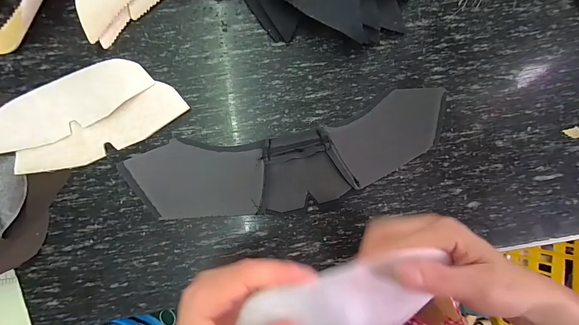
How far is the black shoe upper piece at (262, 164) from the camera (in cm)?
28.5
